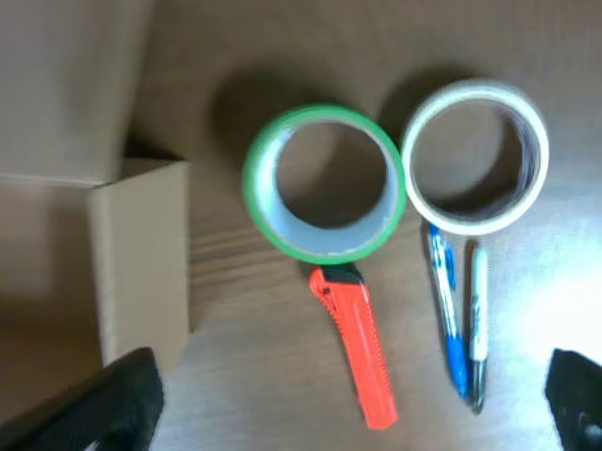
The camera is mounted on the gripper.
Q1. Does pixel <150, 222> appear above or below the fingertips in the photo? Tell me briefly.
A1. In the photo, pixel <150, 222> is above the fingertips.

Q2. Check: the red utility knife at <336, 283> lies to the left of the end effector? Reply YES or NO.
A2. YES.

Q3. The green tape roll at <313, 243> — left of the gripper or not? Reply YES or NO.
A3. YES.

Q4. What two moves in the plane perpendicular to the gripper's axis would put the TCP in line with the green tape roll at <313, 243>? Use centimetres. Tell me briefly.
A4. Move the gripper 2.8cm left and 5.4cm down.

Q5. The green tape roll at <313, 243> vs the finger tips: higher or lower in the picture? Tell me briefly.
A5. In the picture, the green tape roll at <313, 243> appears higher than the finger tips.

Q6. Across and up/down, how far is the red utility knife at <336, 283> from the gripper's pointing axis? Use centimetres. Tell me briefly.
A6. It's 1.5cm left and 9.2cm down in the gripper's frame.

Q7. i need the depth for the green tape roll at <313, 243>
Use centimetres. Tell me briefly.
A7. Depth: 26.1cm.

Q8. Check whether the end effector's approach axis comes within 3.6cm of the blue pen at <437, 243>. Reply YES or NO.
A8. NO.

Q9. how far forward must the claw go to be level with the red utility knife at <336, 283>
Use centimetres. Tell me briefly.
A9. About 17.2cm.

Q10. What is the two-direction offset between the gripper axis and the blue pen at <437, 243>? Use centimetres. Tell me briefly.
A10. It's 5.4cm right and 6.9cm down in the gripper's frame.

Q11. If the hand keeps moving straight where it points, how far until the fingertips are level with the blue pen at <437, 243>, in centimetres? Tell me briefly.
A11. 18.8cm forward.

